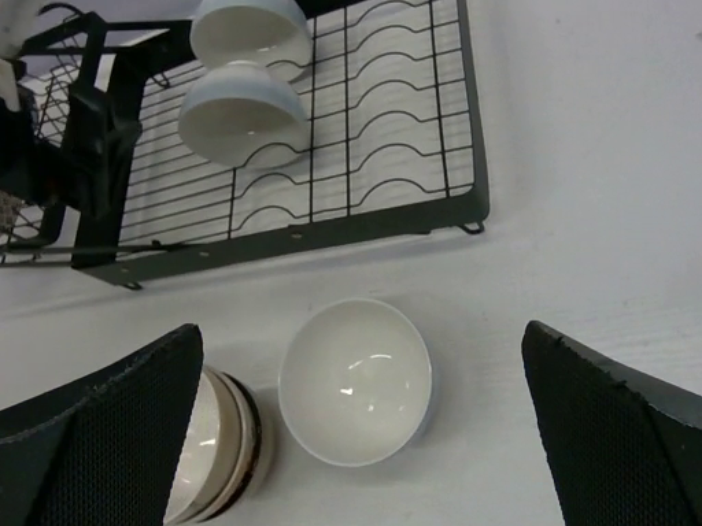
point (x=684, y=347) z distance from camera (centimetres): 35.4
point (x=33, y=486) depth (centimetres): 7.5
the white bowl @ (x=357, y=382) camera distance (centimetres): 44.3
